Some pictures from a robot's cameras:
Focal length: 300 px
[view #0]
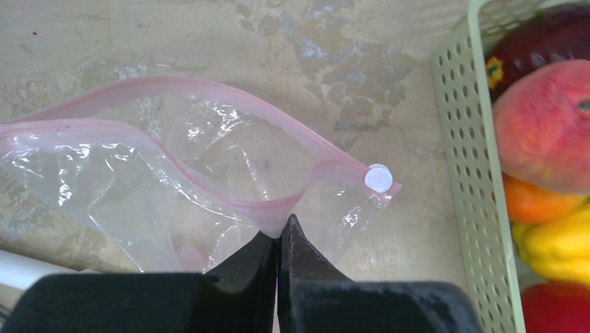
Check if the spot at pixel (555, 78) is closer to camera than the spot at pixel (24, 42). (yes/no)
yes
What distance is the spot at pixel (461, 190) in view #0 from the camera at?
24.6 centimetres
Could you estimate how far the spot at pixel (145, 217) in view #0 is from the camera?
27.6 centimetres
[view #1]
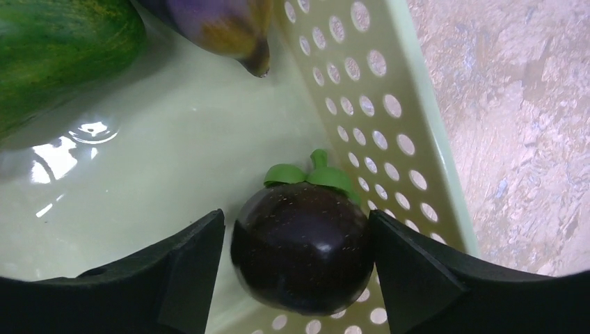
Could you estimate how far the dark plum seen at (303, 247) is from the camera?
10.7 centimetres
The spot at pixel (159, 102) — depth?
13.8 centimetres
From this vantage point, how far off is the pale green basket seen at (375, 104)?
11.1 centimetres
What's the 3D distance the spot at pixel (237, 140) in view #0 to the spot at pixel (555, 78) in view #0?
22.4 centimetres
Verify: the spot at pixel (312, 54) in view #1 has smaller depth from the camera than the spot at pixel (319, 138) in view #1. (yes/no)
yes
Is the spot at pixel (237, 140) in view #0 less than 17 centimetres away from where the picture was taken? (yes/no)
no
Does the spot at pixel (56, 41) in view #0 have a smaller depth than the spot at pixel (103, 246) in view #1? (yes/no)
no
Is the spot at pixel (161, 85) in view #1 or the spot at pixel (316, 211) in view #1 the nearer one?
the spot at pixel (316, 211) in view #1
